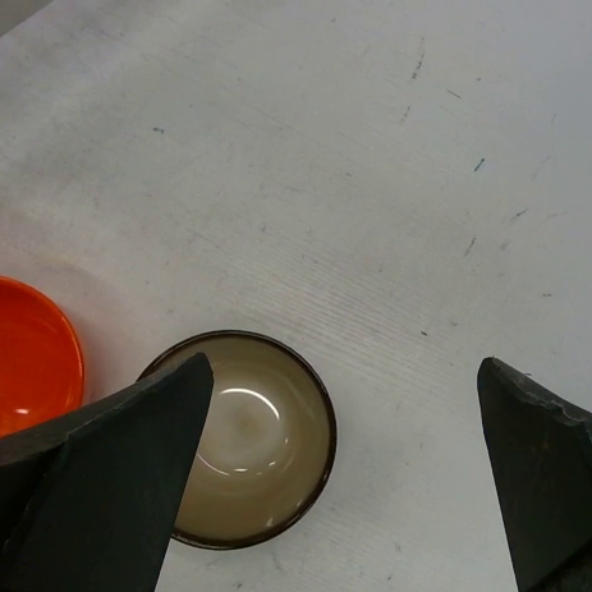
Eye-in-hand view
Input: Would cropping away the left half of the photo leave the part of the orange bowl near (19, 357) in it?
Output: no
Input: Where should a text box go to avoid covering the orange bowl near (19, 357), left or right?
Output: right
